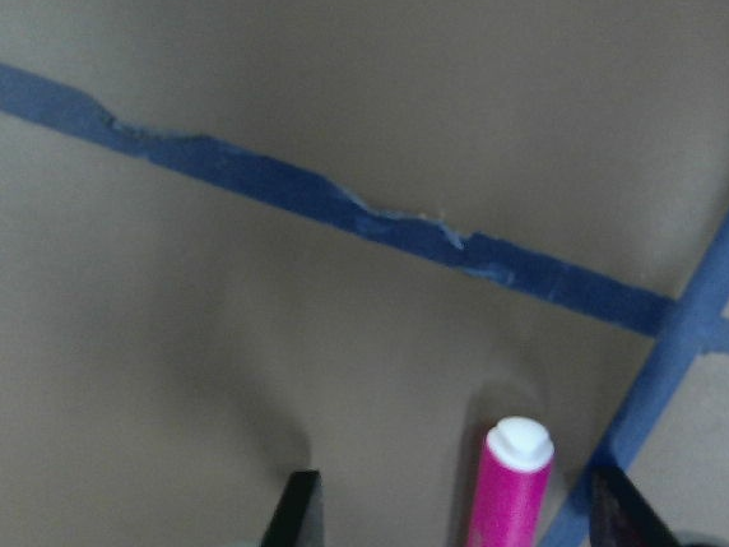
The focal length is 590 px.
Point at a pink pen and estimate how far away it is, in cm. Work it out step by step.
Pixel: (516, 453)
Edge pixels: (474, 499), (540, 510)
Apparent size = √((540 - 474)² + (510 - 499)²) = 67 px
Actual size ≈ 1.6 cm
Depth = focal length · actual size / apparent size = 590 · 1.6 / 67 = 14.1 cm
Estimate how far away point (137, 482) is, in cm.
16.4
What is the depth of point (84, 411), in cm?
15.7
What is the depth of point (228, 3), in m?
0.115
